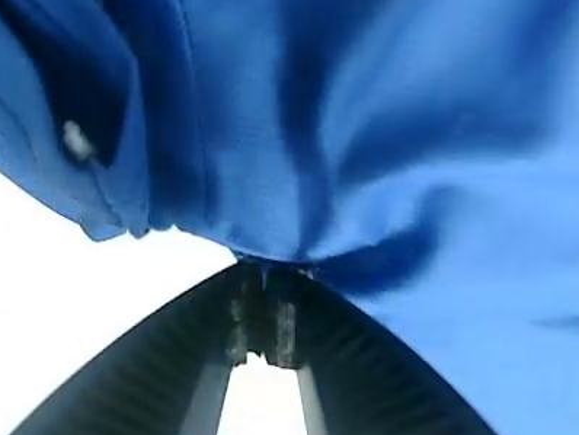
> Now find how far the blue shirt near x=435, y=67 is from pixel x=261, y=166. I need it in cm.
roughly 4.2 centimetres
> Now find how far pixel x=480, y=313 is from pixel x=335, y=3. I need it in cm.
roughly 8.8 centimetres
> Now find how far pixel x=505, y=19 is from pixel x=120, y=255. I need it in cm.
roughly 11.3 centimetres
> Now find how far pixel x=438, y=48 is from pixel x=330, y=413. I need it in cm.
roughly 7.4 centimetres
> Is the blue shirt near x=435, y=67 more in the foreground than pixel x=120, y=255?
yes
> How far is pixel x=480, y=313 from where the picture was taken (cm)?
16.8 centimetres.
